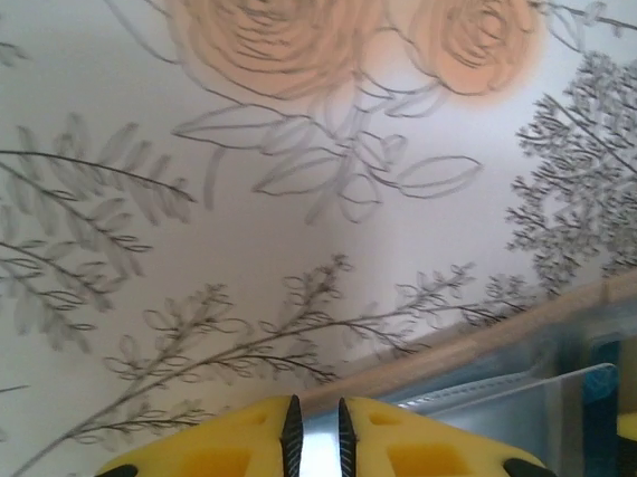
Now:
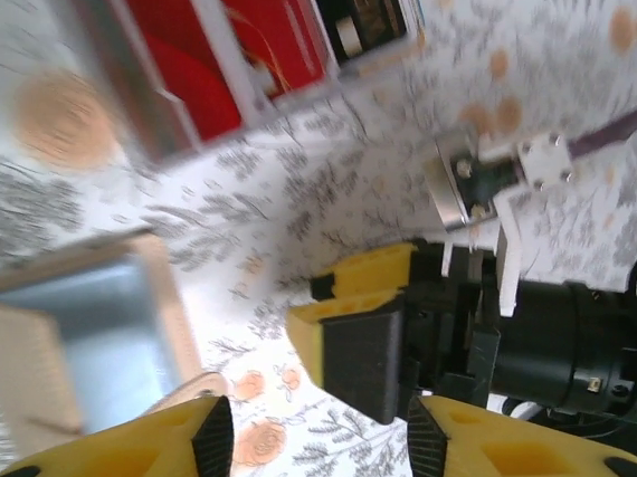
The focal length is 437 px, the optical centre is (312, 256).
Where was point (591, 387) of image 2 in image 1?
moved
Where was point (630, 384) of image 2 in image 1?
moved
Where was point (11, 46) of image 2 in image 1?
out of view
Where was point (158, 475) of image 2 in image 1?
on the gripper
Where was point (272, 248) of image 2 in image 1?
out of view
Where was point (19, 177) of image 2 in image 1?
out of view
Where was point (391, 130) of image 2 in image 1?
out of view
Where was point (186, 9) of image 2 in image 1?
out of view
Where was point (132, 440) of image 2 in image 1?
on the gripper
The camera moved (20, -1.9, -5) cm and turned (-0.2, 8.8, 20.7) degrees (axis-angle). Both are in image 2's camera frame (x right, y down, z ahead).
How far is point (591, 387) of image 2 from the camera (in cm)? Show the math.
Match in image 1: it moved, so can't triangulate
Depth ≈ 17.9 cm
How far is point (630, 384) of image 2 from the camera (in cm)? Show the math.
Match in image 1: it moved, so can't triangulate
Depth ≈ 17.5 cm
